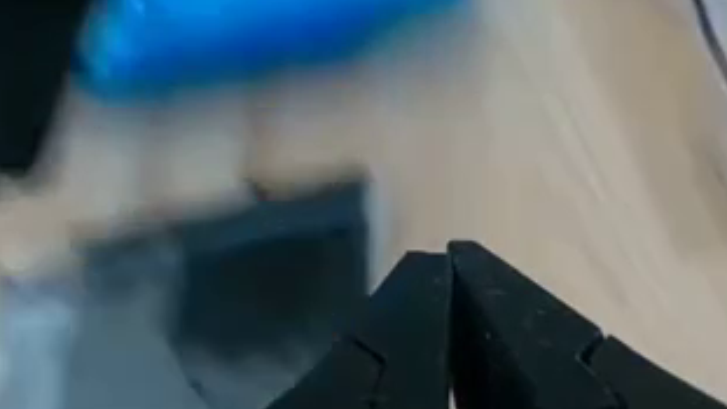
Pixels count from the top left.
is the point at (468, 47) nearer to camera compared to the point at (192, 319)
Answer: No
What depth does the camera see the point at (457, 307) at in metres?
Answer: ~0.086m
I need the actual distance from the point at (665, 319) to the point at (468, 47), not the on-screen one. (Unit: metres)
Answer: ~0.140m
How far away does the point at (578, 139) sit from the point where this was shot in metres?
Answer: ~0.268m
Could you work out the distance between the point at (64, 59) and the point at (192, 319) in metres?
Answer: ~0.096m
